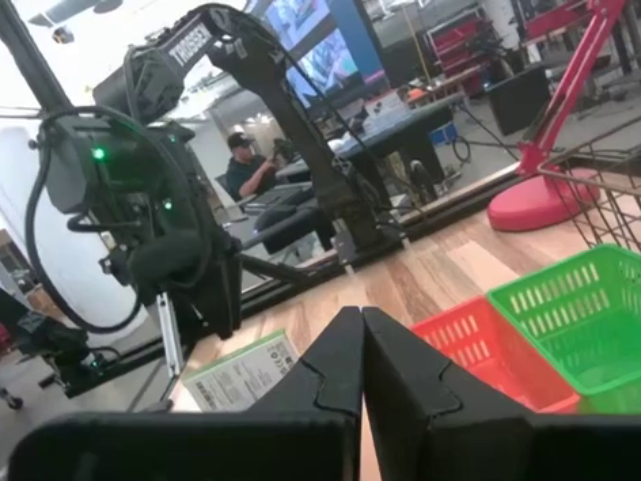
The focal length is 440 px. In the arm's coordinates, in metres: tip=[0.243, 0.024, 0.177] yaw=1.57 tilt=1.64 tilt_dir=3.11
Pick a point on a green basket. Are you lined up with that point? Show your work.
Green basket: at (638, 330)
Going straight down, the gripper lands: below the picture
Gap right in the picture ≈ 0.174 m
Gap up in the picture ≈ 0.206 m
Picture right, in the arm's axes = (cos(yaw), sin(yaw)) = (cos(1.57), sin(1.57)) = (0.001, 1.000)
Picture up, in the arm's axes = (-sin(yaw), cos(yaw)) = (-1.000, 0.001)
Move = gap right × picture right + gap up × picture up = 0.174 × (0.001, 1.000) + 0.206 × (-1.000, 0.001) = (-0.206, 0.174) m
Target = tip + move = (0.243, 0.024) + (-0.206, 0.174) = (0.037, 0.198) m
Distance to move = √((-0.206)² + 0.174²) = 0.270 m
Lined up (within 0.02 m)? 0.270 ≥ 0.02, so no
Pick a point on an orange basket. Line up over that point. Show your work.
Orange basket: at (470, 333)
Going straight down, the gripper lands: below the picture
Gap right in the picture ≈ 0.059 m
Gap up in the picture ≈ 0.245 m
Picture right, in the arm's axes = (cos(yaw), sin(yaw)) = (cos(1.57), sin(1.57)) = (0.001, 1.000)
Picture up, in the arm's axes = (-sin(yaw), cos(yaw)) = (-1.000, 0.001)
Move = gap right × picture right + gap up × picture up = 0.059 × (0.001, 1.000) + 0.245 × (-1.000, 0.001) = (-0.245, 0.059) m
Target = tip + move = (0.243, 0.024) + (-0.245, 0.059) = (-0.002, 0.083) m
Distance to move = √((-0.245)² + 0.059²) = 0.252 m
Lined up already (within 0.02 m)? 0.252 ≥ 0.02, so no
